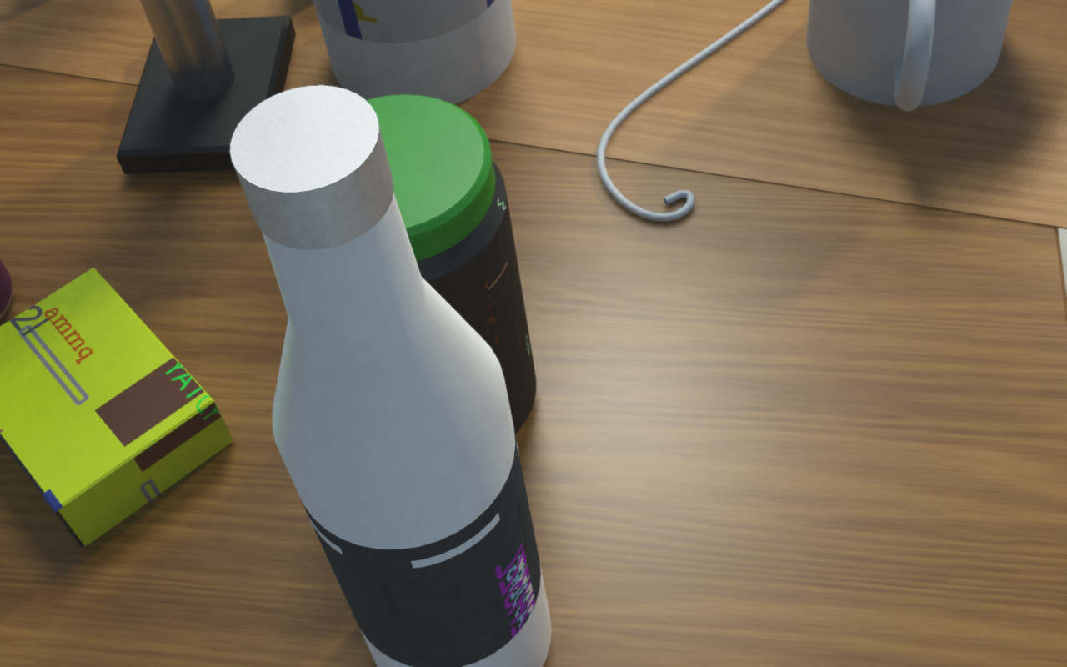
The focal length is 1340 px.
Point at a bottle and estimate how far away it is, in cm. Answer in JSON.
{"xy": [388, 401], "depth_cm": 30.7}
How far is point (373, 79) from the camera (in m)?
0.595
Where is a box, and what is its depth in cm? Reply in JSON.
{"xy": [99, 407], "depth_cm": 48.7}
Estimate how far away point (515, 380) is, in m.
0.469
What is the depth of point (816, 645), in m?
0.435
